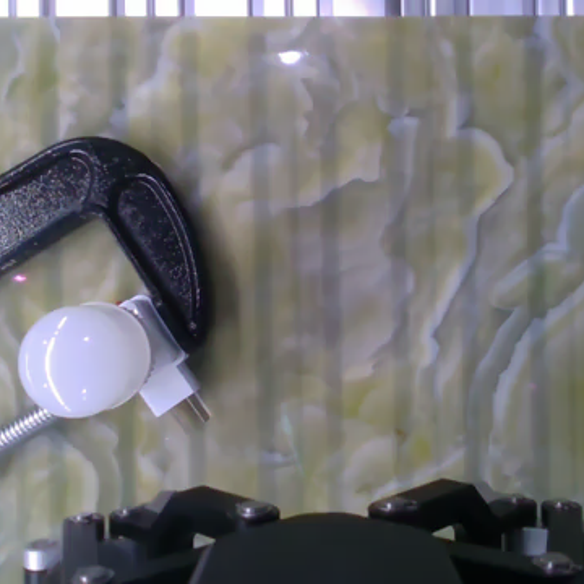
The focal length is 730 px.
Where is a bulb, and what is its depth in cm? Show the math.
Position in the image: (85, 356)
Opposite edges: (74, 307), (95, 414)
Apparent size = √((95 - 74)² + (414 - 307)²) = 109 px
Real size ≈ 4.8 cm
Distance from the camera = focal length · real size / apparent size = 730 · 4.8 / 109 = 32.1 cm
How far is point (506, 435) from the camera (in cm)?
42.7
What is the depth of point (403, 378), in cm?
42.6
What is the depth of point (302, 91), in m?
0.425
